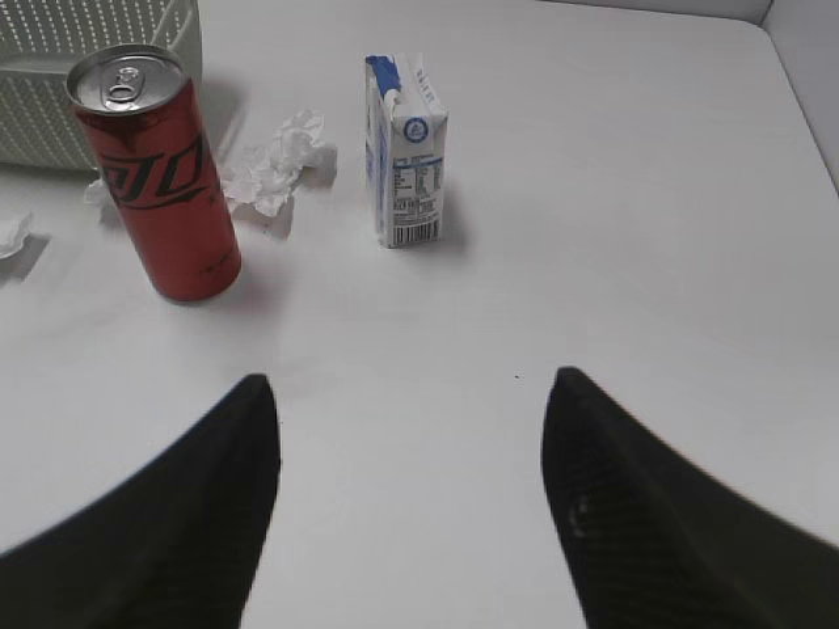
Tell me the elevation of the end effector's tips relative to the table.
20.5 centimetres.
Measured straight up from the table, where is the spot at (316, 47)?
0.0 centimetres.
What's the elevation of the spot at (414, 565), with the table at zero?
0.0 centimetres.
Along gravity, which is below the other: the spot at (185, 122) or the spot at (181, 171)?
The spot at (181, 171).
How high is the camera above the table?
31.5 centimetres.
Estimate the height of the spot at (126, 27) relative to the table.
3.0 centimetres.
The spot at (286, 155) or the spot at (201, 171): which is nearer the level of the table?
The spot at (286, 155).
